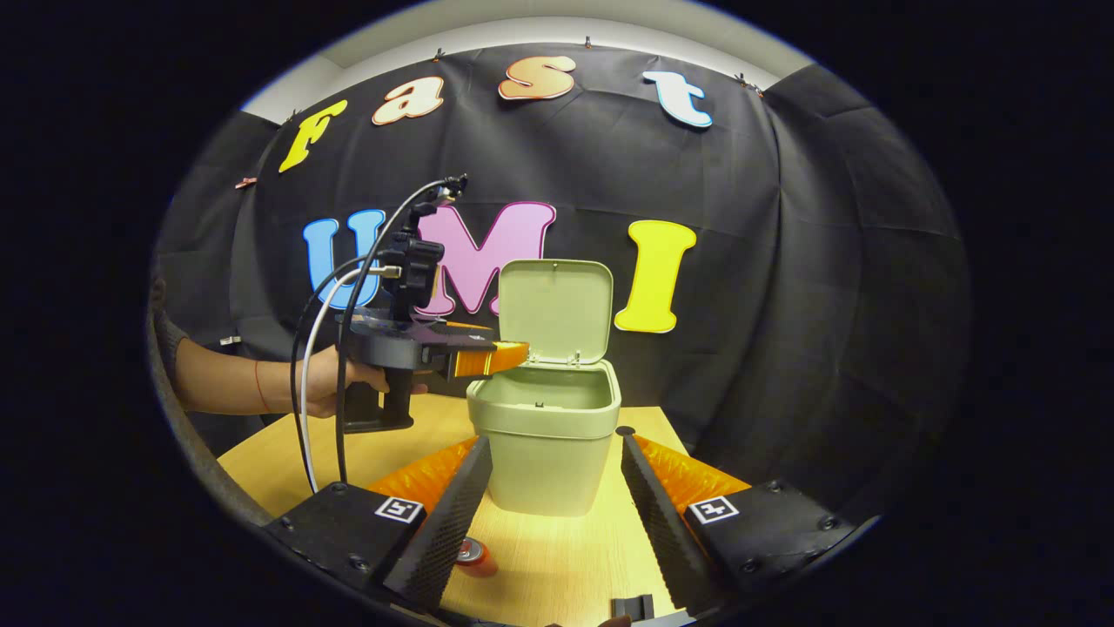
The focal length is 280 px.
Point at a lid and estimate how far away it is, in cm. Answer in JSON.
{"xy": [554, 290], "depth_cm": 45.4}
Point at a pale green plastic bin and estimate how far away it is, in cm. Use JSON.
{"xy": [543, 407], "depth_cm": 30.2}
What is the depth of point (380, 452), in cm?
48.8
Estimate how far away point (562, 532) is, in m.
0.335
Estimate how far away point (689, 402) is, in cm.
72.8
